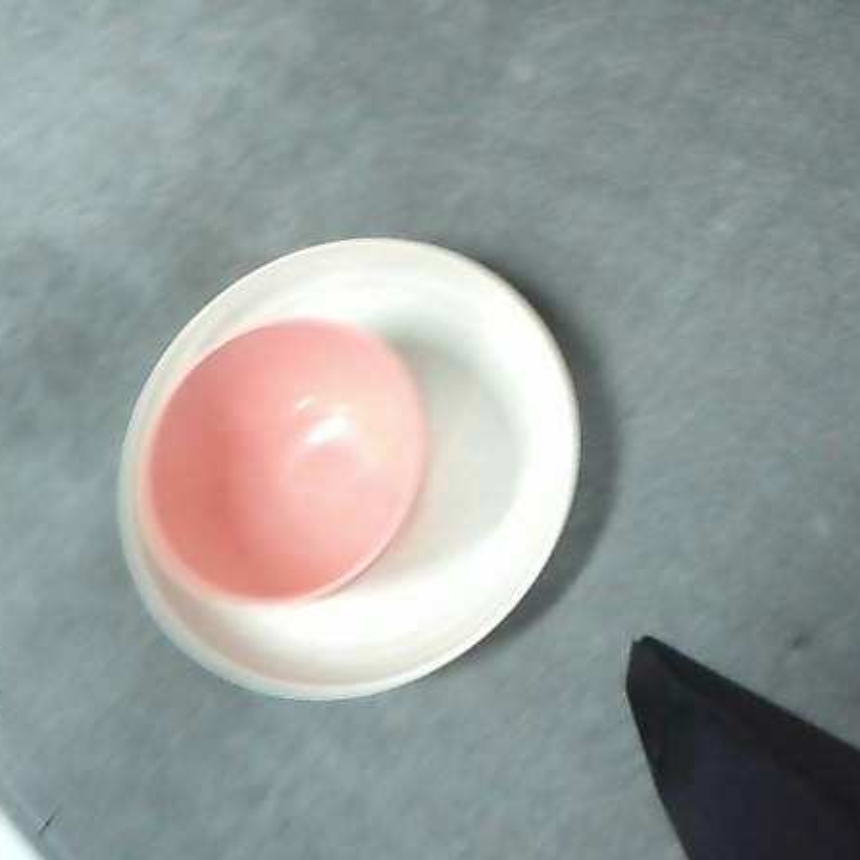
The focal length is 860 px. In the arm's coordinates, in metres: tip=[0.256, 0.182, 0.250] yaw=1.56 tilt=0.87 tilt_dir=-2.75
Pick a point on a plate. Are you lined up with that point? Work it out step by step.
Plate: at (506, 443)
Where the gripper would land if it went straight down: (574, 771)
Offset right in the image ≈ -0.010 m
Offset up in the image ≈ 0.124 m
Image right, in the arm's axes = (cos(yaw), sin(yaw)) = (cos(1.56), sin(1.56)) = (0.011, 1.000)
Image up, in the arm's axes = (-sin(yaw), cos(yaw)) = (-1.000, 0.011)
Move = offset right × image right + offset up × image up = -0.010 × (0.011, 1.000) + 0.124 × (-1.000, 0.011) = (-0.124, -0.009) m
Goal = tip + move = (0.256, 0.182) + (-0.124, -0.009) = (0.132, 0.173) m
Distance to move = √((-0.124)² + (-0.009)²) = 0.124 m
Lined up (within 0.02 m)? 0.124 ≥ 0.02, so no
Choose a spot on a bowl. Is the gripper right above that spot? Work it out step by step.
Bowl: at (285, 458)
Where the gripper would land if it went straight down: (574, 771)
Offset right in the image ≈ -0.106 m
Offset up in the image ≈ 0.132 m
Image right, in the arm's axes = (cos(yaw), sin(yaw)) = (cos(1.56), sin(1.56)) = (0.011, 1.000)
Image up, in the arm's axes = (-sin(yaw), cos(yaw)) = (-1.000, 0.011)
Move = offset right × image right + offset up × image up = -0.106 × (0.011, 1.000) + 0.132 × (-1.000, 0.011) = (-0.133, -0.105) m
Goal = tip + move = (0.256, 0.182) + (-0.133, -0.105) = (0.123, 0.077) m
Distance to move = √((-0.133)² + (-0.105)²) = 0.169 m
Lined up (within 0.02 m)? 0.169 ≥ 0.02, so no
